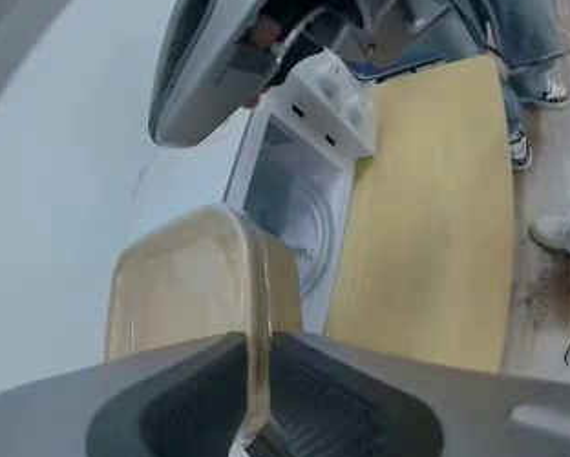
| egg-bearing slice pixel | Not in view |
| range to the spot at x=346, y=322 | 408 millimetres |
| straight-line distance the spot at x=316, y=92 to the spot at x=459, y=145 | 227 millimetres |
| pixel of the microwave | x=296, y=218 |
